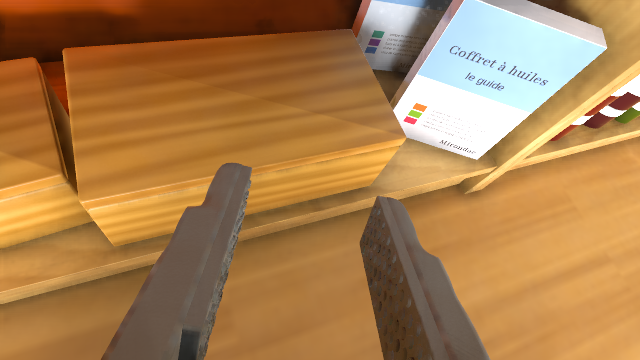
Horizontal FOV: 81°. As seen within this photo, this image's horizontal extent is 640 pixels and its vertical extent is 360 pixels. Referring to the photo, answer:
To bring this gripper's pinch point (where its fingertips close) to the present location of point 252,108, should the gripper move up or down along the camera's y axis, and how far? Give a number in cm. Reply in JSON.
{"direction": "up", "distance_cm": 7.4}

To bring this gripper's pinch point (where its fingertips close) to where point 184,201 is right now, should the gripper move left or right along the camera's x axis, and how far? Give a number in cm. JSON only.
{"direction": "left", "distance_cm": 11.9}

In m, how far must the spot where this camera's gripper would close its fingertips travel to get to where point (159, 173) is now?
0.208

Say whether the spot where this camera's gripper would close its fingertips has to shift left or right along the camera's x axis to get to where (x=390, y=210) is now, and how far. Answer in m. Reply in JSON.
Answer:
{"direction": "right", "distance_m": 0.028}

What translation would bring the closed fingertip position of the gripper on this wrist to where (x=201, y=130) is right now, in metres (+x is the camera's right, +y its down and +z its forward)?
(-0.102, -0.050, 0.192)

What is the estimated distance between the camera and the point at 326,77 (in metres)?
0.403

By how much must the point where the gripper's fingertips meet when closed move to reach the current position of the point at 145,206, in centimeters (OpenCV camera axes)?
(-14.7, 1.8, 17.9)

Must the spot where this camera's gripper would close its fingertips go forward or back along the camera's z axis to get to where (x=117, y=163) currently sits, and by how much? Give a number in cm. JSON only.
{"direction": "forward", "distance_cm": 15.9}

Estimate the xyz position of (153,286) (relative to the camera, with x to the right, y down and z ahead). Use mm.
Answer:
(-31, 20, 71)

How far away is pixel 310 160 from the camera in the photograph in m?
0.357

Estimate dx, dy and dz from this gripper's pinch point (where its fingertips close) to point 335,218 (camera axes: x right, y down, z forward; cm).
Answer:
(2.7, 5.1, 40.6)

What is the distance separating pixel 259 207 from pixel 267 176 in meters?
0.074

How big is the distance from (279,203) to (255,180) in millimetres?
80

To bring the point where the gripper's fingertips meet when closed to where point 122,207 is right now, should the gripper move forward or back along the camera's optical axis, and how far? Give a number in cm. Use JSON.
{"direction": "forward", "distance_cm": 16.7}

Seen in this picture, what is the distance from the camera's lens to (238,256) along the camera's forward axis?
493 millimetres

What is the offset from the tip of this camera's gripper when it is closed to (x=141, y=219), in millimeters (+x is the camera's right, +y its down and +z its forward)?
(-159, 31, 198)

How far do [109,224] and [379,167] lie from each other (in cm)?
28.1

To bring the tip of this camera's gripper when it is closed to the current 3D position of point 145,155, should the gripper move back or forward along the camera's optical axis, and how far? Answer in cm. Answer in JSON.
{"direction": "forward", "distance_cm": 16.8}

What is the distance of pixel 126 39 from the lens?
19.12 inches

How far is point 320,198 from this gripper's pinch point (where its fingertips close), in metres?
0.313
